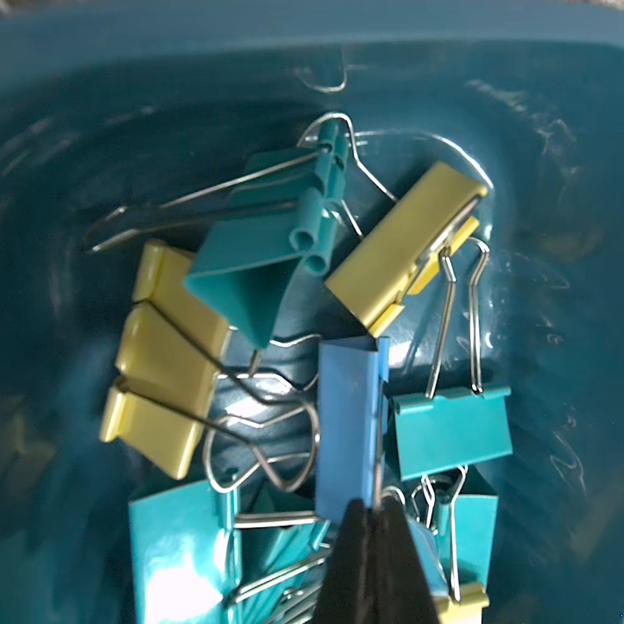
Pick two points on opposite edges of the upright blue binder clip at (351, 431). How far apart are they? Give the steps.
Actual span ≈ 1.9 cm
Opposite edges: (320, 430), (382, 432)
Apparent span = sqrt((382 - 320)^2 + (432 - 430)^2) = 62 px
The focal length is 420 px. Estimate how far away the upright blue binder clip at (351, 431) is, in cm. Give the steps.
Distance from the camera = focal length * actual span / apparent span = 420 * 1.9 / 62 = 12.9 cm
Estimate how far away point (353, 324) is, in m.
0.14
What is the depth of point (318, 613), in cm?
6.3
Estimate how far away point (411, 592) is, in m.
0.07
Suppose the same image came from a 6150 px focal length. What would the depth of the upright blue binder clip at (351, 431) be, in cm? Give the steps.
Distance from the camera = focal length * actual span / apparent span = 6150 * 1.9 / 62 = 188.5 cm
